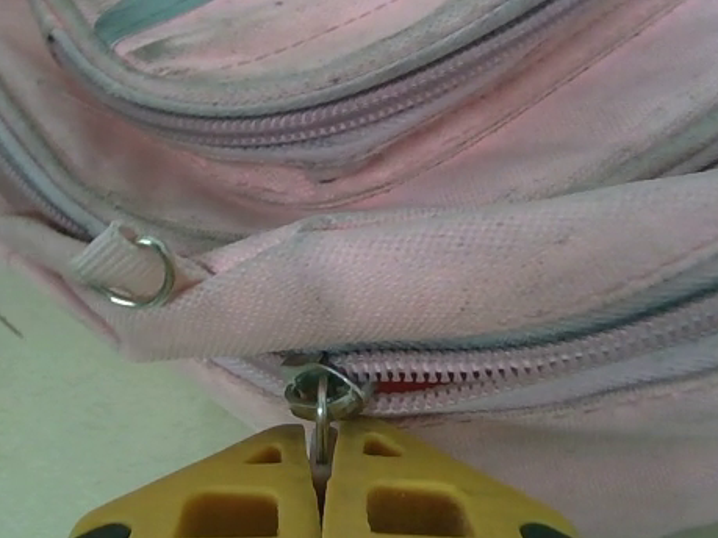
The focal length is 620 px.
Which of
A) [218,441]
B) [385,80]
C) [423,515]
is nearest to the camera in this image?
[423,515]

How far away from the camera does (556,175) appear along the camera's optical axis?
0.350 feet

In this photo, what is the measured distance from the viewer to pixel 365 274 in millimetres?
81

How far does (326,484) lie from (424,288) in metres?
0.027

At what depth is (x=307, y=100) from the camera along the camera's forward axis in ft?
0.337

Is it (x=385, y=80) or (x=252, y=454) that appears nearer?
(x=252, y=454)

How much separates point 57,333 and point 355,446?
17.9 centimetres

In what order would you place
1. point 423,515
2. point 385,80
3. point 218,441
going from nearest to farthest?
point 423,515 < point 385,80 < point 218,441

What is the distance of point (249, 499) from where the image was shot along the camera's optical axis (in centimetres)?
7.4

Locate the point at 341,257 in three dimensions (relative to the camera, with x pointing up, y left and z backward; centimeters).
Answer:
(0.2, 0.2, -8.1)

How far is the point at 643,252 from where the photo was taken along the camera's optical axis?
8.8 cm

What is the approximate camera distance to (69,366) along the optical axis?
8.56 inches

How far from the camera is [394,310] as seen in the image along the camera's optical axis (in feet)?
0.271

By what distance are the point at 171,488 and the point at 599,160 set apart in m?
0.084

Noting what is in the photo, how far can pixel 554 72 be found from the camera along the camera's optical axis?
11.2 centimetres

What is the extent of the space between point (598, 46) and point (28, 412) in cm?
20.9

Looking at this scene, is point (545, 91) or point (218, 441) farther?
point (218, 441)

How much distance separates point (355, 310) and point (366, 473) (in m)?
0.020

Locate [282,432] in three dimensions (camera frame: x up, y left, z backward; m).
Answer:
(-0.023, 0.011, -0.088)

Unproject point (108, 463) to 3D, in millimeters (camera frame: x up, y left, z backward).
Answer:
(-63, 82, -200)

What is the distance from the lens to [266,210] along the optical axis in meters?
0.112

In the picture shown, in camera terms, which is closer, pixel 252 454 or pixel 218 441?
pixel 252 454

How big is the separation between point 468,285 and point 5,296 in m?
0.217
